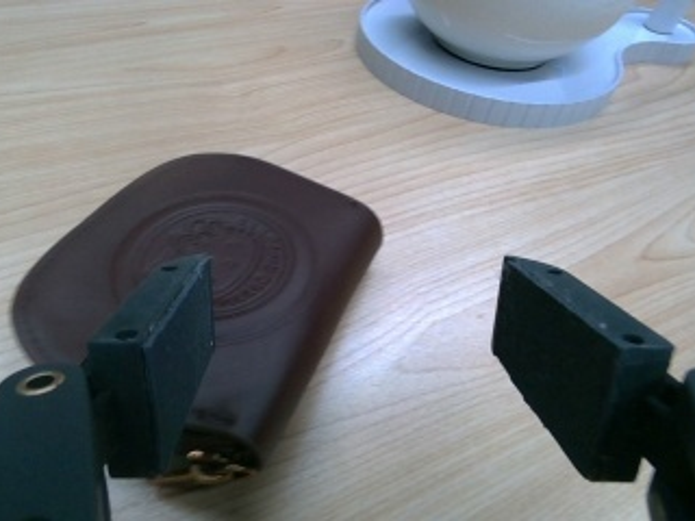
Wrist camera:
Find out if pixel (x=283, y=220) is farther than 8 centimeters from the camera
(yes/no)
yes
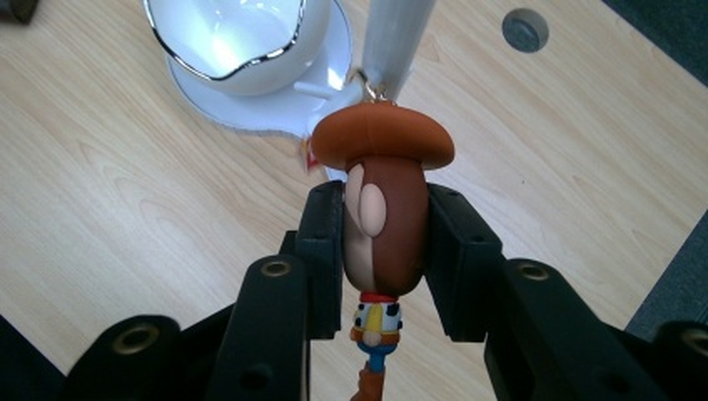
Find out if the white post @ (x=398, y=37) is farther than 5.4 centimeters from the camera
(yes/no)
yes
